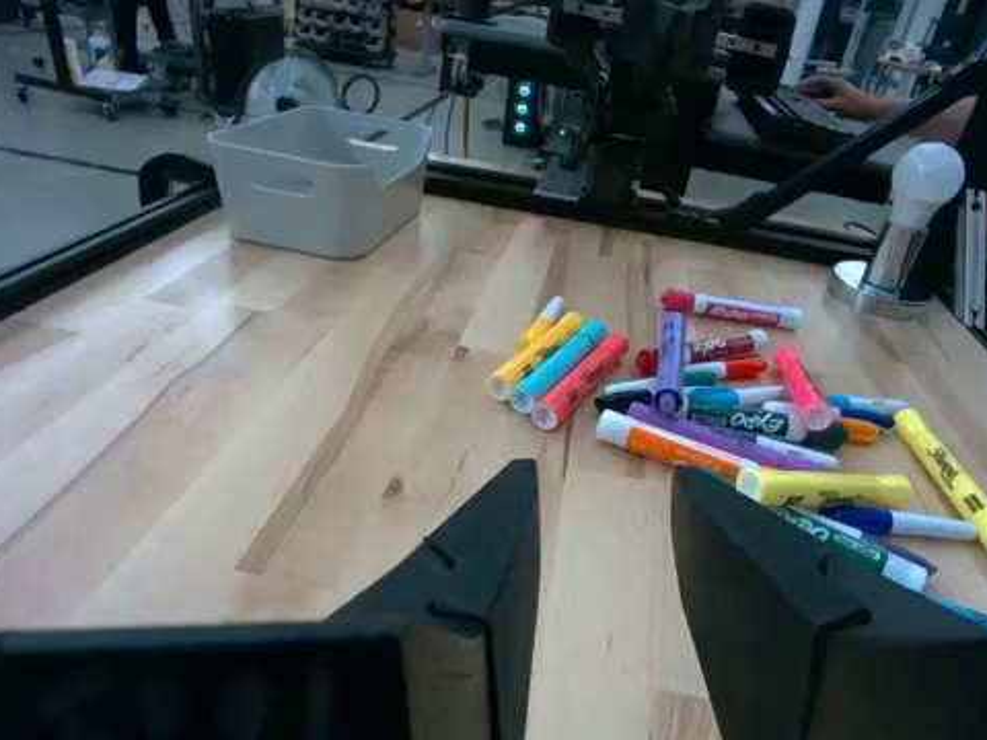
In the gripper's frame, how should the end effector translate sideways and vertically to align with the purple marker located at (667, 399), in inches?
2.3 inches right, 3.8 inches down
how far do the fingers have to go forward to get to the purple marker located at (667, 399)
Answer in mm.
Around 282 millimeters
